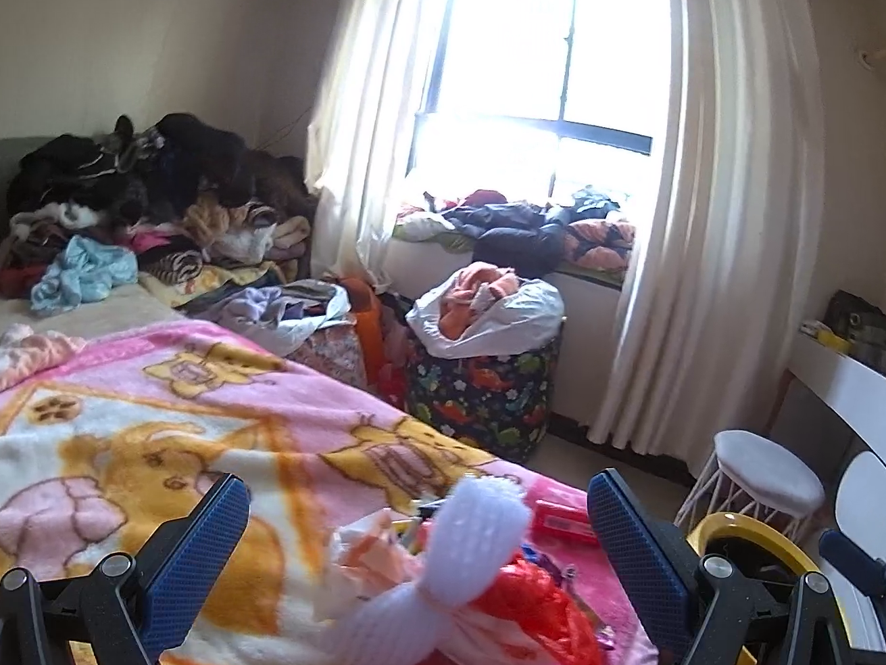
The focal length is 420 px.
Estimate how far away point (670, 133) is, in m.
1.019
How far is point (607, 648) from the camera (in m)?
0.239
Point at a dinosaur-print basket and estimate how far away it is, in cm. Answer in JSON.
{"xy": [489, 402], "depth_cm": 128.4}
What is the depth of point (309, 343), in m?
1.395
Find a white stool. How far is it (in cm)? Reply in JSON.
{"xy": [749, 475], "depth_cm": 66.1}
